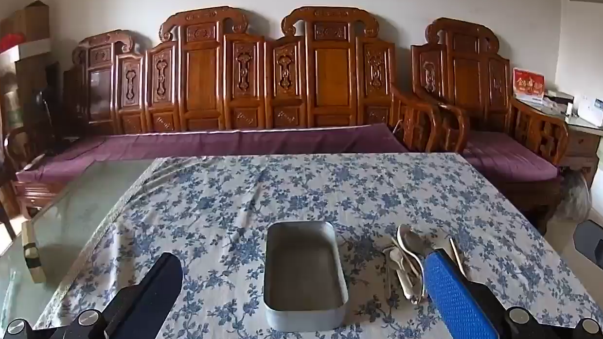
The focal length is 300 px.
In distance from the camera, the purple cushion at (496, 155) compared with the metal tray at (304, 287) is farther.
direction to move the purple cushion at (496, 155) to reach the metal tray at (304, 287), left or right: left
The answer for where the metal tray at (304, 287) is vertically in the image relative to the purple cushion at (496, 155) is down.
